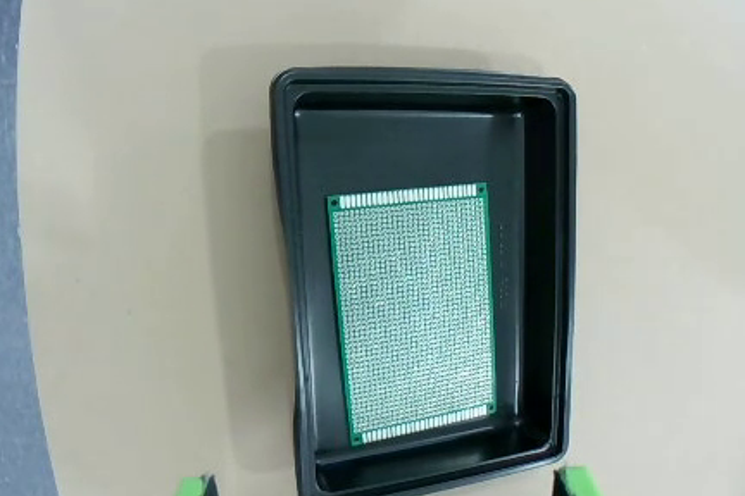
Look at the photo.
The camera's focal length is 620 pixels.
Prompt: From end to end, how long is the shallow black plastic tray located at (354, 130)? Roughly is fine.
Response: About 19 centimeters.

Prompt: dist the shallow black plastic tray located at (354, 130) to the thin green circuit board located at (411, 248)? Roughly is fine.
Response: About 6 centimeters.

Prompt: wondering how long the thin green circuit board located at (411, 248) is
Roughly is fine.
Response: About 12 centimeters.

